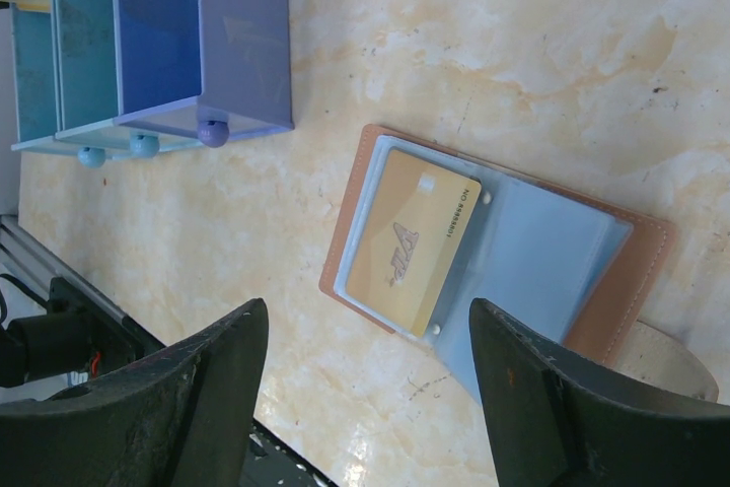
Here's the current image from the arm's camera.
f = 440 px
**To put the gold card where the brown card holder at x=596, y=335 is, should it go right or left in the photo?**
Right

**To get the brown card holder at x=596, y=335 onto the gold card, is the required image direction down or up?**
Up

